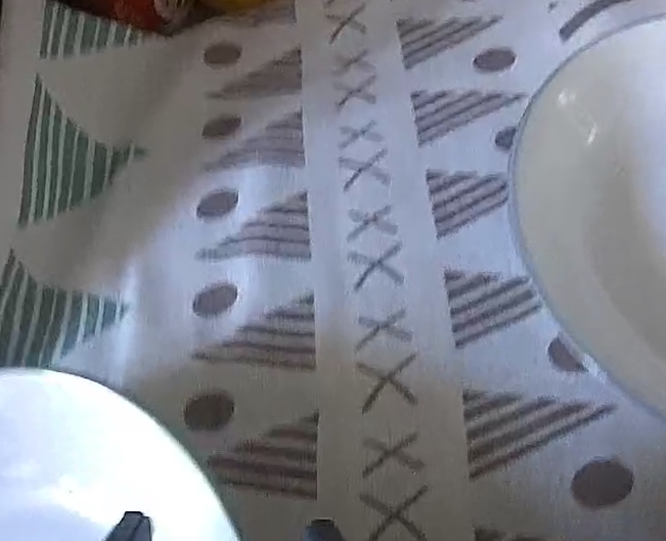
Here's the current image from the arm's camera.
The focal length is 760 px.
the spot at (125,283) depth from viewpoint - 29.0 centimetres
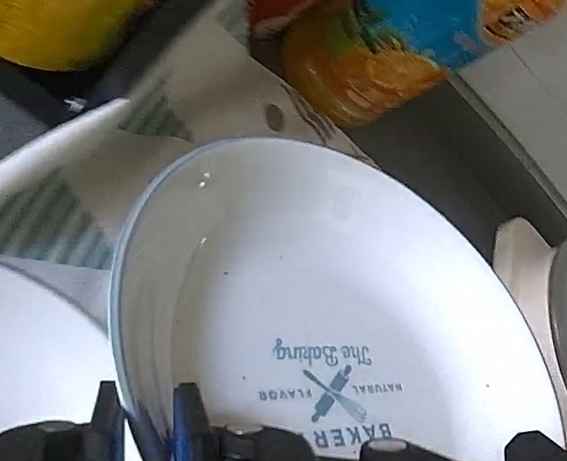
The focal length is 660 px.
the spot at (425,413) depth from viewpoint - 21.7 centimetres
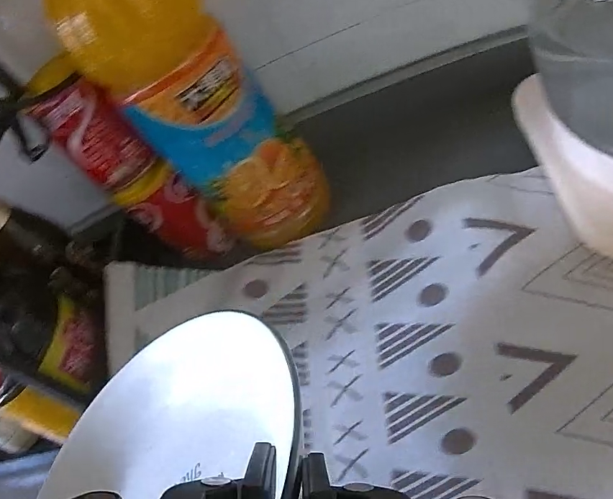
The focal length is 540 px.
the spot at (55,235) depth from viewpoint - 37.5 centimetres
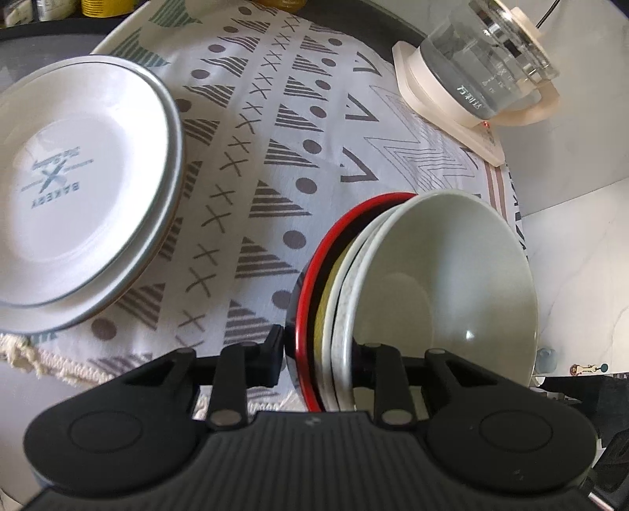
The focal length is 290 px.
the spot at (496,81) depth from viewpoint - 24.1 centimetres
